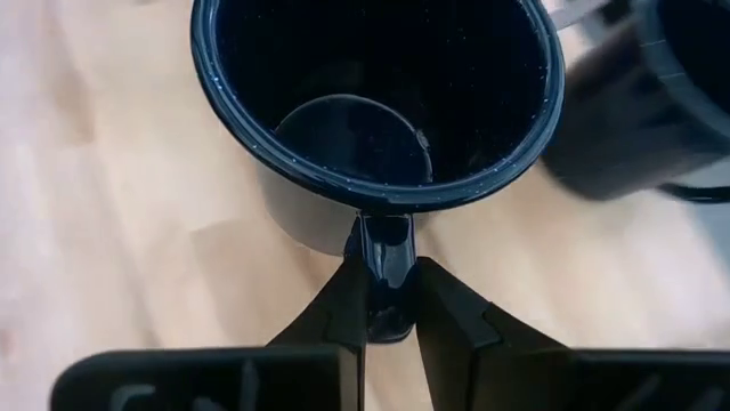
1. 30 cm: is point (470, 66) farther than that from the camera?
no
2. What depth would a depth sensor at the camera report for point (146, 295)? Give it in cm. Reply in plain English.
Approximately 28.5 cm.
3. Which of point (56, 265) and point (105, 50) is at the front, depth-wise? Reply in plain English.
Should be point (56, 265).
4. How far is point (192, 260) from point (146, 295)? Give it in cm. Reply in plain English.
approx 4.1 cm
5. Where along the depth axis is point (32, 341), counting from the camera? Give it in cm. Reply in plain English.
25.7 cm or so.
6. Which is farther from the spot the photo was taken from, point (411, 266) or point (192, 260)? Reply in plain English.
Point (192, 260) lies farther out.
